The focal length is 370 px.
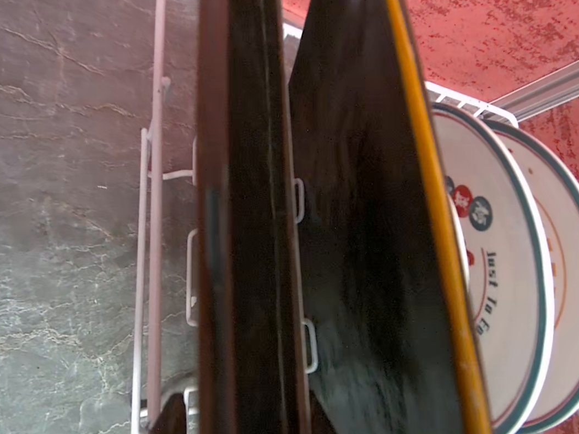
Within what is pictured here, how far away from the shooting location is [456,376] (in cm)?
7.9

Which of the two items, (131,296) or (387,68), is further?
(131,296)

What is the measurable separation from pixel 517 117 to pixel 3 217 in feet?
2.241

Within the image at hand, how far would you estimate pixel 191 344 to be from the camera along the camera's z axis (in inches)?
10.01

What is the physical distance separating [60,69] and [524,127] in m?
0.649

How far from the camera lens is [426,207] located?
87 mm

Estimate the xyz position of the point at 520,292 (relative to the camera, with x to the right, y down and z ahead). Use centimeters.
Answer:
(10.4, 3.2, 19.1)

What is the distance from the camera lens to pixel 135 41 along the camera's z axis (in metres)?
0.279

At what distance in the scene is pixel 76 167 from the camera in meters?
0.231

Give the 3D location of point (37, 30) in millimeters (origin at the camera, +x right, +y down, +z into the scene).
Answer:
(-177, -123, 234)

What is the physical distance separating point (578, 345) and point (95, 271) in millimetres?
273

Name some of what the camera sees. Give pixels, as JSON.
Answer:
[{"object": "end square plate", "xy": [244, 224]}]

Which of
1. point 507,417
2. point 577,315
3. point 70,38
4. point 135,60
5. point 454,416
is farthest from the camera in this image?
point 135,60

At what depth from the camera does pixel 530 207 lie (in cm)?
17.6

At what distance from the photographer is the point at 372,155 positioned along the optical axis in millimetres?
110

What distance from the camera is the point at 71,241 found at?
0.723 feet

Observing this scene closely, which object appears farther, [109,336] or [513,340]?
[109,336]

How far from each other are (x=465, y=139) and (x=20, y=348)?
0.270m
